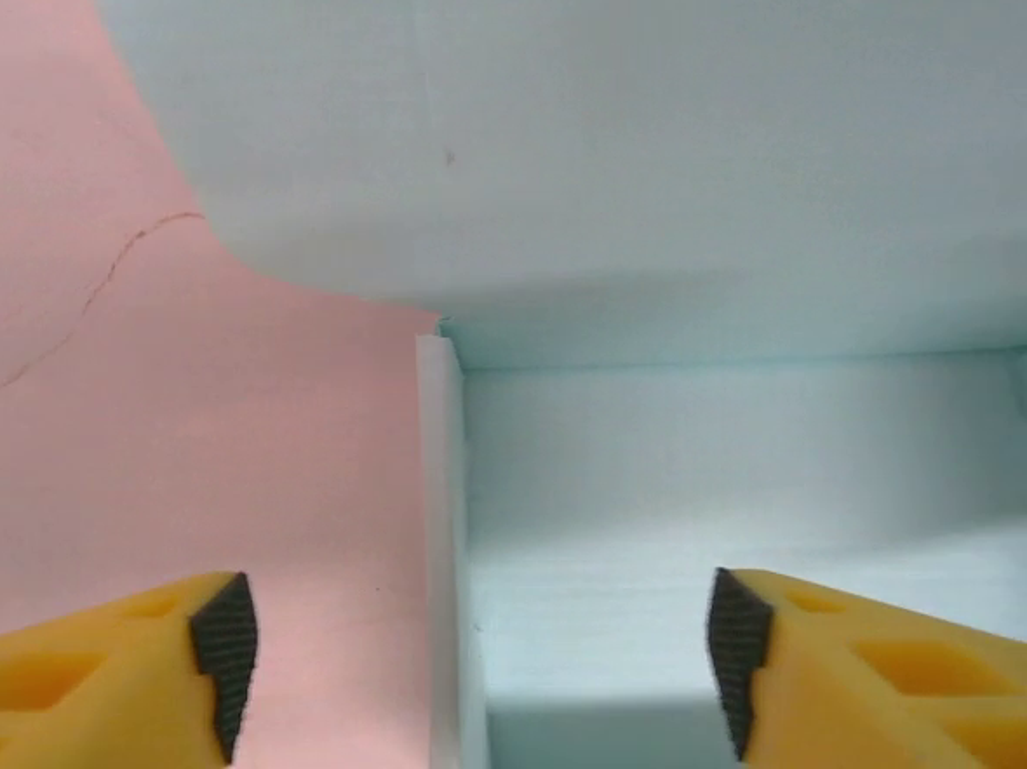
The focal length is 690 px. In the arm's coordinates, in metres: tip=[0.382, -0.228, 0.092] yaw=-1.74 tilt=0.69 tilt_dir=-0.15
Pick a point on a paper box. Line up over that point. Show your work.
Paper box: pixel (630, 373)
Spot straight below the gripper: (486, 568)
Error right in the image ≈ 0.038 m
Error up in the image ≈ 0.048 m
Image right, in the arm's axes = (cos(yaw), sin(yaw)) = (cos(-1.74), sin(-1.74)) = (-0.168, -0.986)
Image up, in the arm's axes = (-sin(yaw), cos(yaw)) = (0.986, -0.168)
Move = error right × image right + error up × image up = 0.038 × (-0.168, -0.986) + 0.048 × (0.986, -0.168) = (0.041, -0.046) m
Target = tip + move = (0.382, -0.228) + (0.041, -0.046) = (0.423, -0.274) m
Length of the move = √(0.041² + (-0.046)²) = 0.062 m
Lined up to begin with (within 0.02 m)? 0.062 ≥ 0.02, so no
